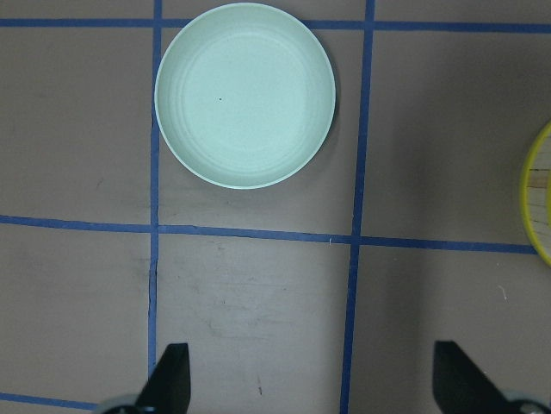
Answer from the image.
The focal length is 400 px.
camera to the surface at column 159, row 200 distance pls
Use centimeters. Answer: 47.8
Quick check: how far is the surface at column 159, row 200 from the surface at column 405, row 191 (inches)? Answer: 11.3
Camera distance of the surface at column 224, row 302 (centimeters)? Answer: 48.2
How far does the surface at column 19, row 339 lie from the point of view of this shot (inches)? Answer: 20.1
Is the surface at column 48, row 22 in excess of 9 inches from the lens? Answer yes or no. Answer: Yes.
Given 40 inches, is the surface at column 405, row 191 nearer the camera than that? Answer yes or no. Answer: Yes.
